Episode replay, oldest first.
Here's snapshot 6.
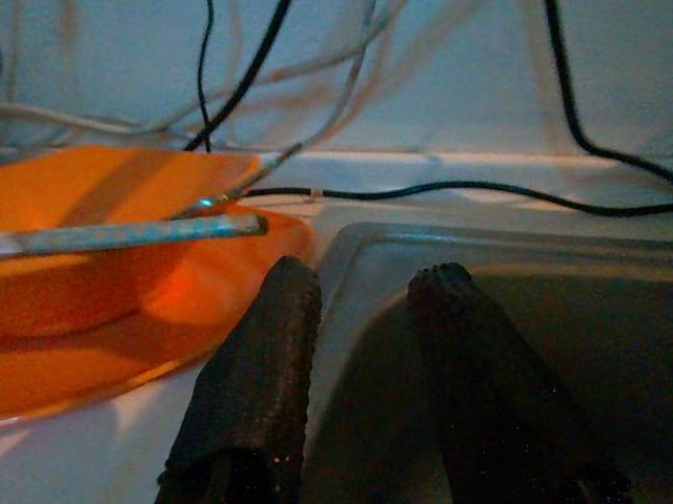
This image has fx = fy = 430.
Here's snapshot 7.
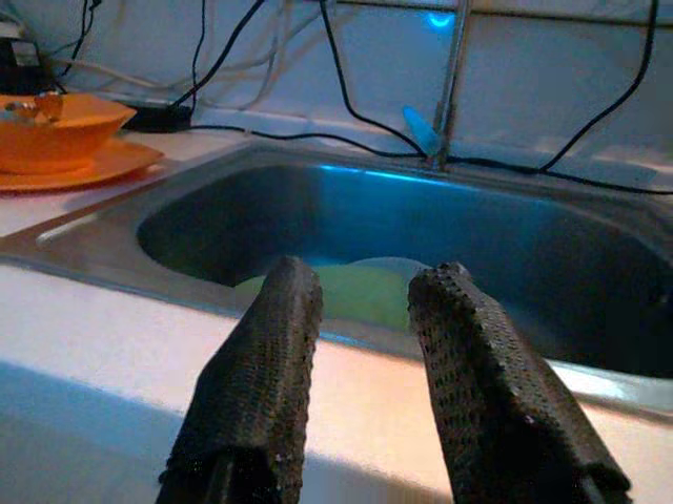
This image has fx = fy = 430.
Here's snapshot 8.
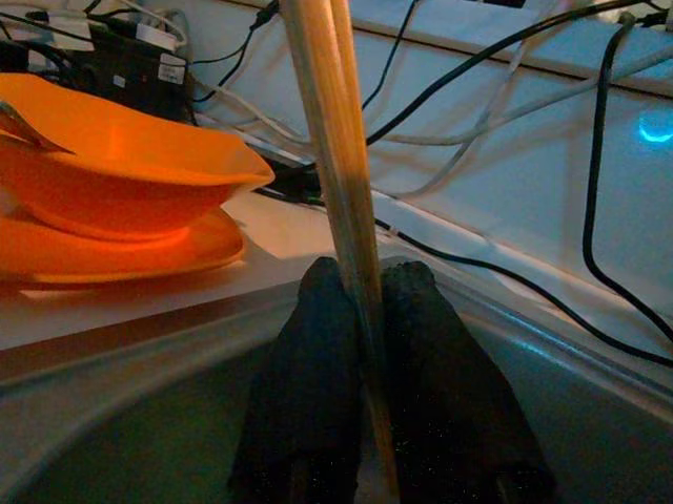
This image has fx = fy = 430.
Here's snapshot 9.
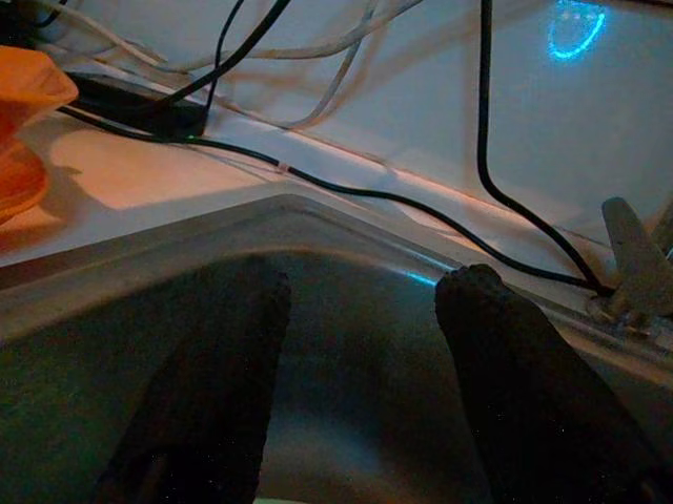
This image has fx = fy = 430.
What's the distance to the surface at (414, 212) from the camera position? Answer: 36.9 centimeters
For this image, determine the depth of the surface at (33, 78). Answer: 24.3 centimeters
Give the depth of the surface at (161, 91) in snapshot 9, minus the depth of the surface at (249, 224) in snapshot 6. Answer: 31.3 centimeters
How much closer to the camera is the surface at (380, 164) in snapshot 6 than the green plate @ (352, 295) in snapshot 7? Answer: 8.9 centimeters
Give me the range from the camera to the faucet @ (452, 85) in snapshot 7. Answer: 54.1 centimeters
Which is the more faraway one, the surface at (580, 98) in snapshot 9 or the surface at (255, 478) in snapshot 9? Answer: the surface at (580, 98) in snapshot 9
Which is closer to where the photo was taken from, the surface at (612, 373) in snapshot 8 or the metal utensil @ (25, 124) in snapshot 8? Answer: the metal utensil @ (25, 124) in snapshot 8
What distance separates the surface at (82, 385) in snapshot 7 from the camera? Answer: 17.9 centimeters
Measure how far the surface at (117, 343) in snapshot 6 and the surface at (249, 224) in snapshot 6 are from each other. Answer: 10.4 centimeters
